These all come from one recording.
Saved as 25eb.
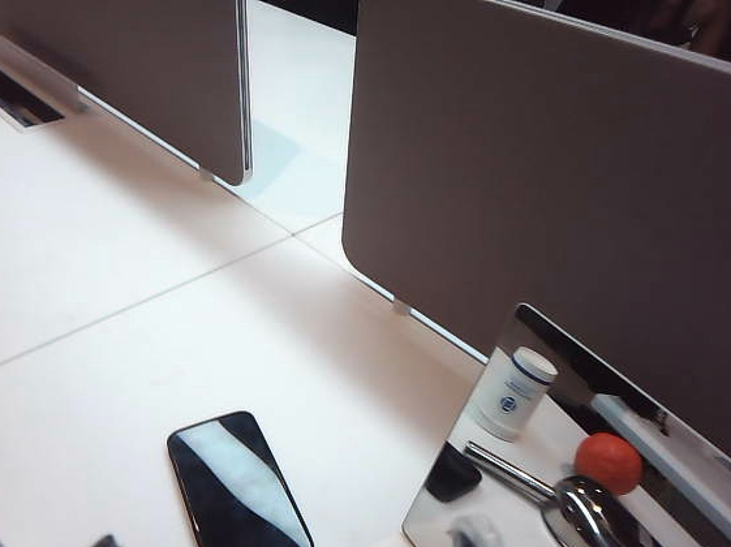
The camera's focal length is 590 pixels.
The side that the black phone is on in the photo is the left.
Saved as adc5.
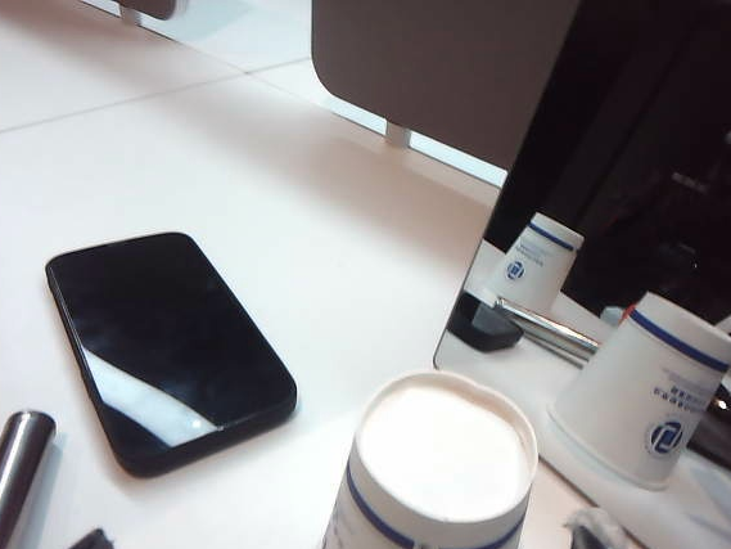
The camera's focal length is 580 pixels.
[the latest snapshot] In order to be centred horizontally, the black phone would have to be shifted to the right.
